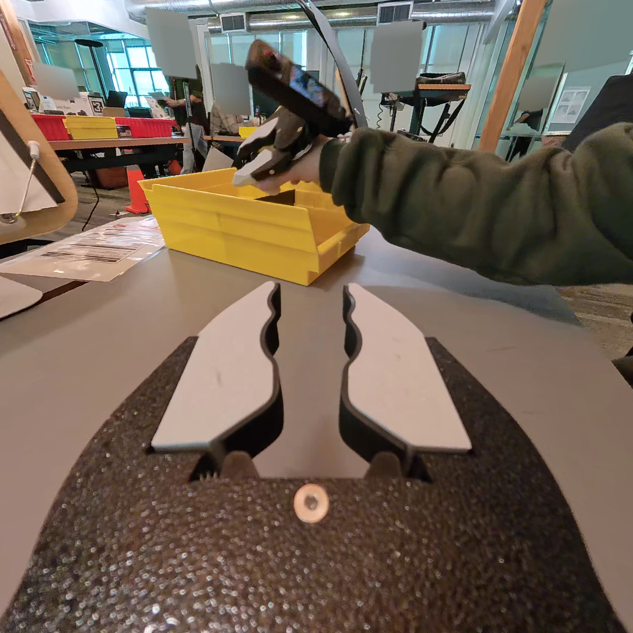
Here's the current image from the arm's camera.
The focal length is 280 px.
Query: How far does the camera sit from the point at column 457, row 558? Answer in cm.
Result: About 4.4 cm from the camera.
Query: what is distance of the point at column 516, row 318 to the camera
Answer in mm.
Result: It's 327 mm away.
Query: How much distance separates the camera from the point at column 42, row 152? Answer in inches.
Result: About 10.8 in.
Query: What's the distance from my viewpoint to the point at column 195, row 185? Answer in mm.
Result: Roughly 476 mm.
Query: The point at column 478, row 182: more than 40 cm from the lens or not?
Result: nope
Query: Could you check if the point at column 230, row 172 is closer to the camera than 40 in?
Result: yep
